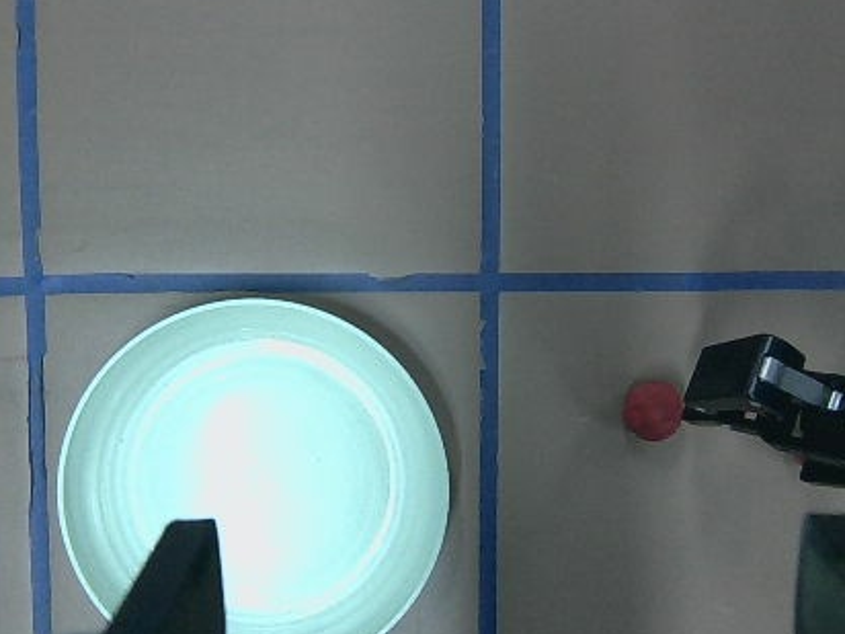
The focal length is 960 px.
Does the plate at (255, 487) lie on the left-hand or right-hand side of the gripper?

Pretty sure it's left.

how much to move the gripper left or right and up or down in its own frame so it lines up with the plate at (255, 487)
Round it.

The gripper should go 5 in left and 5 in down.

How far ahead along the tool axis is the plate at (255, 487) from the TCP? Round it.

Close to 13 in.

